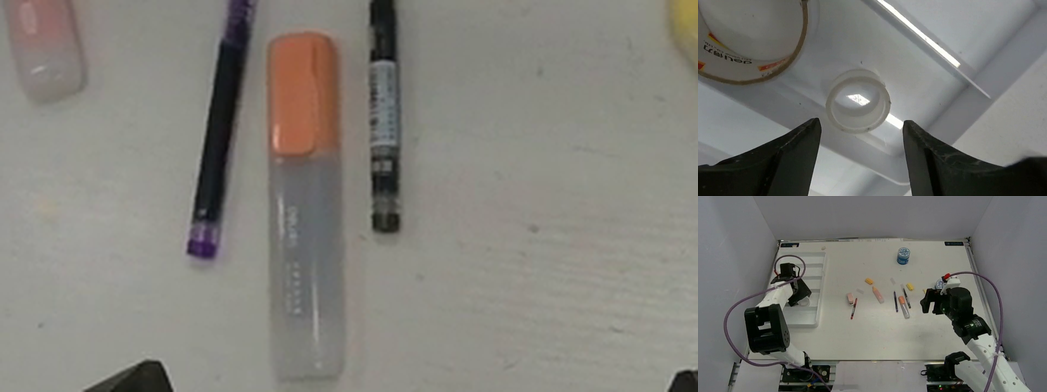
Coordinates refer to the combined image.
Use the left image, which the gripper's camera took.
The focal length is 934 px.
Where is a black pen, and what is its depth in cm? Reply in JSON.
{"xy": [381, 72], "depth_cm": 31.5}
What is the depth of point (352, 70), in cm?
32.7
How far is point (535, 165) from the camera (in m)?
0.31
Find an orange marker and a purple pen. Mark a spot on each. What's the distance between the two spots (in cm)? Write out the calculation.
Orange marker: at (307, 205), depth: about 31.1 cm
Purple pen: at (221, 98), depth: about 32.6 cm
Gap in the image plane: about 5.1 cm
Depth gap = 32.6 - 31.1 = 1.5 cm
Total distance = sqrt(gap in the image plane^2 + depth gap^2) = sqrt(5.1^2 + 1.5^2) = 5.3 cm
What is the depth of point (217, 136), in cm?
32.4
